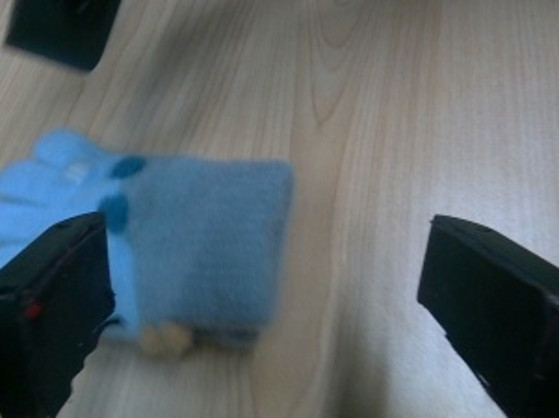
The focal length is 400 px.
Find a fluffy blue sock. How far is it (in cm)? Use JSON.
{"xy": [197, 210], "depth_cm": 13.6}
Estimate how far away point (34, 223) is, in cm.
15.9
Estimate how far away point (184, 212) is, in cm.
13.7
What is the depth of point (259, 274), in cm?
12.5
